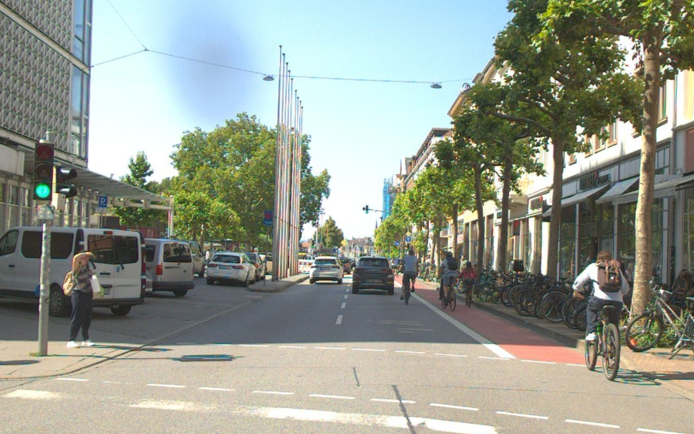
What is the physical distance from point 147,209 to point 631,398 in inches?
1717

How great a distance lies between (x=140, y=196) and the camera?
153 feet

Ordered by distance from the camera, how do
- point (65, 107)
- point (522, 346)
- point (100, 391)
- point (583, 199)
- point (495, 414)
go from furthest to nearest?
point (65, 107) > point (583, 199) > point (522, 346) > point (100, 391) > point (495, 414)

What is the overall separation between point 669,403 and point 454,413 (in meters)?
2.88

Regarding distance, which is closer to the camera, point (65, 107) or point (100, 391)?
point (100, 391)

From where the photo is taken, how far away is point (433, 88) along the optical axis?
128ft

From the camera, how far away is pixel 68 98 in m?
37.5

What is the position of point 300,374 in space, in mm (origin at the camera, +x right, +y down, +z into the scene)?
(-617, 1972, 11100)

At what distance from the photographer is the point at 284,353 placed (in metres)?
13.5

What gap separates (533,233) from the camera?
47134 mm

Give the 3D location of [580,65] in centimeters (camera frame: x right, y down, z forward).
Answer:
(599, -369, 2167)

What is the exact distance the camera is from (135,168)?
5450 centimetres

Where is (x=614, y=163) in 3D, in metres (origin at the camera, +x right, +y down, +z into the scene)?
(10.51, -1.98, 33.17)

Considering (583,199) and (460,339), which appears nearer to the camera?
(460,339)

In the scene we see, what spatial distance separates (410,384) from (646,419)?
279 cm

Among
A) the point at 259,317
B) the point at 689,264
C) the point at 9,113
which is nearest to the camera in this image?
the point at 259,317

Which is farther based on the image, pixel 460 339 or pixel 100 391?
pixel 460 339

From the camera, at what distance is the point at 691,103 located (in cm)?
2626

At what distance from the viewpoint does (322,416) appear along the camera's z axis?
26.2 feet

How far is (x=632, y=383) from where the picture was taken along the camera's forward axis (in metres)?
11.0

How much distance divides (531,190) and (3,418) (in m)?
43.5

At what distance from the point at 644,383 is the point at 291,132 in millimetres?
42405

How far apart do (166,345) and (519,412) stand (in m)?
8.13
